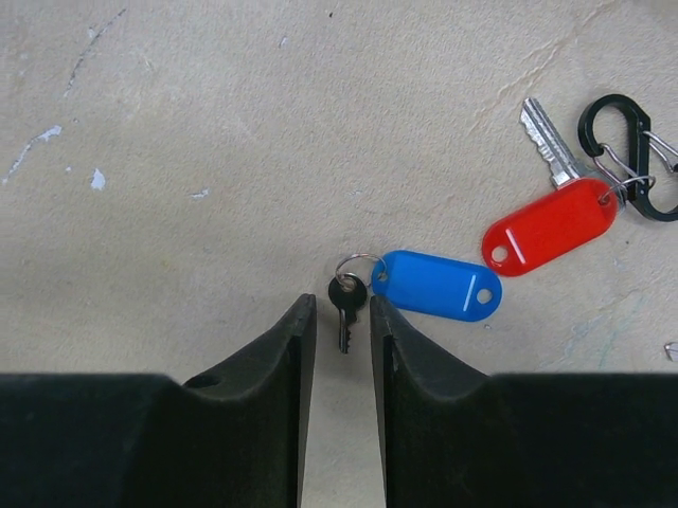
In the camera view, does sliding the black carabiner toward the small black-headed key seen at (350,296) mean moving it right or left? left
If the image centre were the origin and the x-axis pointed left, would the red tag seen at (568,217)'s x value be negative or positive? negative
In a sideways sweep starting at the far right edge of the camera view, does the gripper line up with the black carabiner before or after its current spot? before
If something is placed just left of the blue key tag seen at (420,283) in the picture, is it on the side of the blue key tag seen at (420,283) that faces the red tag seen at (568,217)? no
